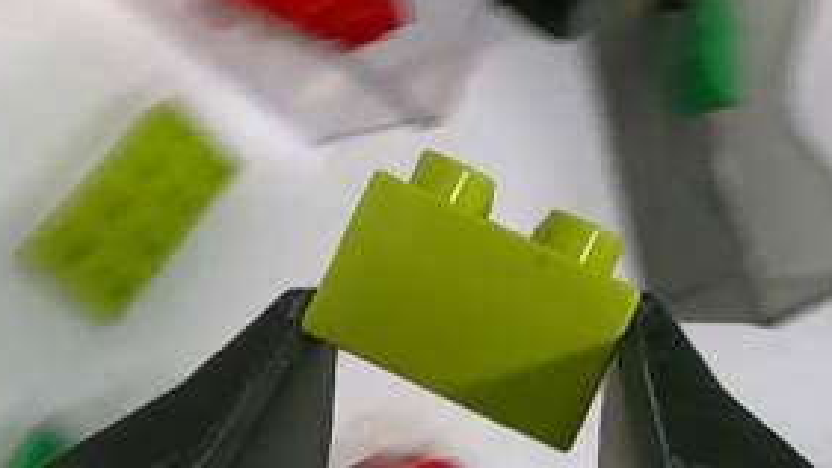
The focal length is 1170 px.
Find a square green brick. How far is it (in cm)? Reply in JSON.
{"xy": [99, 250], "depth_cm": 33.2}
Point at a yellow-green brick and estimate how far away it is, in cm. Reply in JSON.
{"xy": [498, 318], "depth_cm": 12.4}
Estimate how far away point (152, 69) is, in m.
0.37
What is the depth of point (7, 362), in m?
0.33
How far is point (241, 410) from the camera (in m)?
0.10
